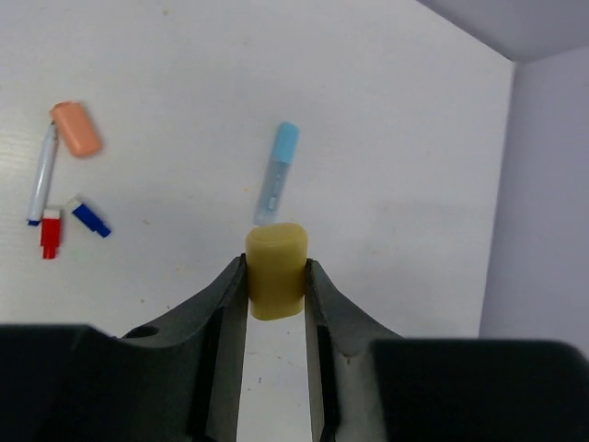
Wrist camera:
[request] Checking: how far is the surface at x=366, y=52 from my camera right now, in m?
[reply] about 0.461 m
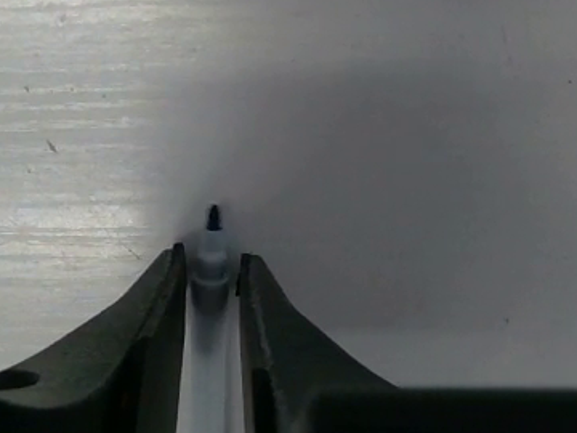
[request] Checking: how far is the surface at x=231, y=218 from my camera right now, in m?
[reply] about 0.149 m
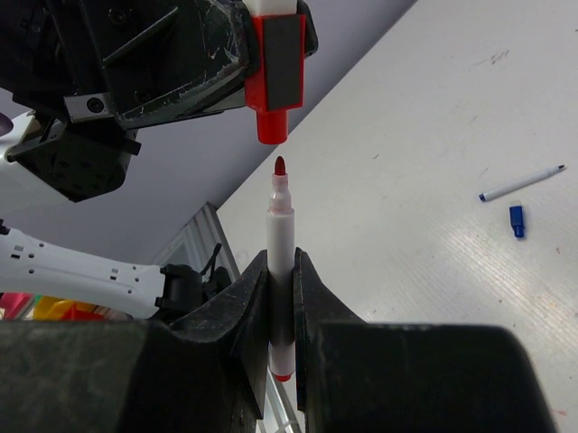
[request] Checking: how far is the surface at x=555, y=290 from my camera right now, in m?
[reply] about 0.341 m
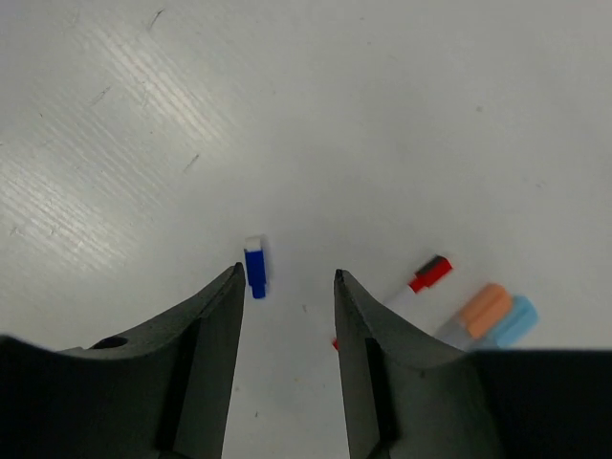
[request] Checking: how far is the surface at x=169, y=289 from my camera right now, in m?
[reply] about 0.248 m
